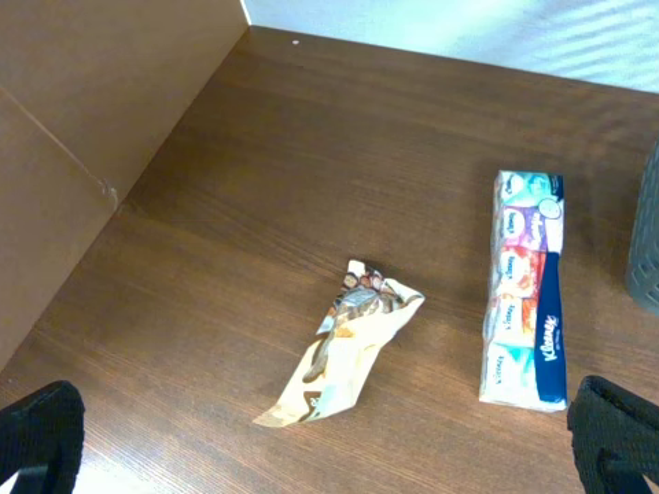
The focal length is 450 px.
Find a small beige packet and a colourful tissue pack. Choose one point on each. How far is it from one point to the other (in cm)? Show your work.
Small beige packet: at (376, 303), depth ≈ 48.1 cm
Colourful tissue pack: at (522, 364), depth ≈ 43.1 cm
Offset in the image plane ≈ 14.8 cm
Depth offset = 48.1 - 43.1 = 5.0 cm
Total distance = √(offset in the image plane² + depth offset²) = √(14.8² + 5.0²) = 15.6 cm
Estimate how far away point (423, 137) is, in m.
0.647
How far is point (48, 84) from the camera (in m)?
0.513
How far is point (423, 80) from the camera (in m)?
0.700
